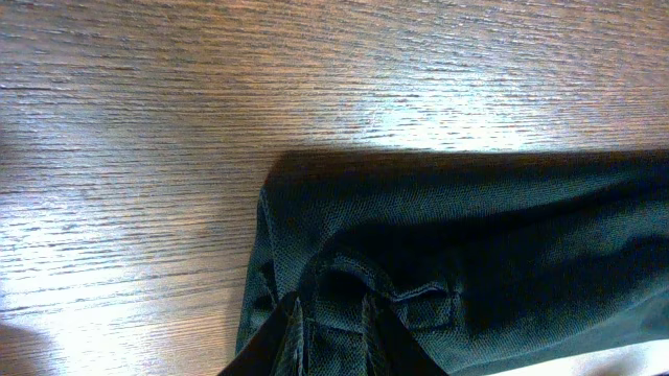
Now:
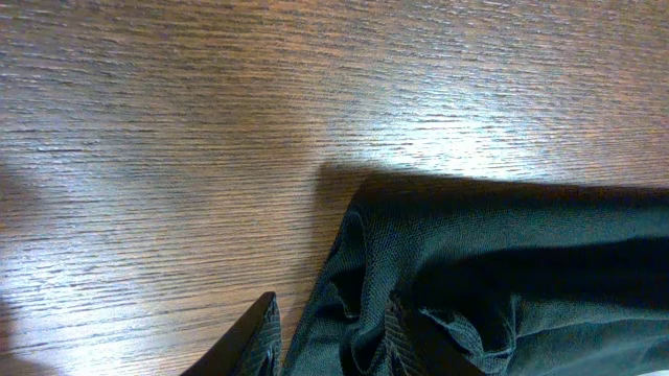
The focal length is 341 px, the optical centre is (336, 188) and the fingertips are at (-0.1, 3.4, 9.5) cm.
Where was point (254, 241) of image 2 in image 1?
[247, 201]
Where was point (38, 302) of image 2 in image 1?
[14, 263]
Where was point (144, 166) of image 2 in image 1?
[124, 111]
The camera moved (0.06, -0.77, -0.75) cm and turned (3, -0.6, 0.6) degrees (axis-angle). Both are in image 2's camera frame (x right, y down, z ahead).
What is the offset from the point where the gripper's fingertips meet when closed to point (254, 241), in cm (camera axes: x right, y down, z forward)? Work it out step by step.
Match in image 1: (247, 201)
Lens distortion: small
Without the rotation = (247, 201) rotated by (-3, 0.6, -0.6) degrees = (251, 220)
Parallax in y = 220 - 241 = -21 px
Pixels from centre = 220 - 188 = 32 px
Depth = (focal length × move down - pixels from centre × move ahead) / parallax = (341 × (-0.77) - 32 × (-0.75)) / (-21) = (-262.57 - (-24)) / (-21) = -238.57 / (-21) = 11.4 cm
Right of the camera = (x - centre x) × depth / focal length = (254 - 336) × 11.4 / 341 = -2.7 cm
Down from the camera = (y - centre y) × depth / focal length = (241 - 188) × 11.4 / 341 = 1.8 cm
Offset = (right, down, depth) - fingertips = (-2.7, 1.8, 11.4) - (-0.1, 3.4, 9.5) = (-2.6, -1.6, 1.9) cm
Between the fingers? no
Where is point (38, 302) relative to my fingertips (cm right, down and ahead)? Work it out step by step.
Match in image 1: (14, 263)
Lens distortion: small
Without the rotation = (14, 263) rotated by (-3, 0.6, -0.6) degrees = (17, 284)
Parallax in x = 17 - 38 = -21 px
Pixels from centre = 17 - 336 = -319 px
Depth = (focal length × move right - pixels from centre × move ahead) / parallax = (341 × 0.06 - (-319) × (-0.75)) / (-21) = (20.46 - 239.25) / (-21) = -218.79 / (-21) = 10.4 cm
Right of the camera = (x - centre x) × depth / focal length = (38 - 336) × 10.4 / 341 = -9.1 cm
Down from the camera = (y - centre y) × depth / focal length = (302 - 188) × 10.4 / 341 = 3.5 cm
Offset = (right, down, depth) - fingertips = (-9.1, 3.5, 10.4) - (-0.1, 3.4, 9.5) = (-9.0, 0.1, 0.9) cm
Between the fingers? no
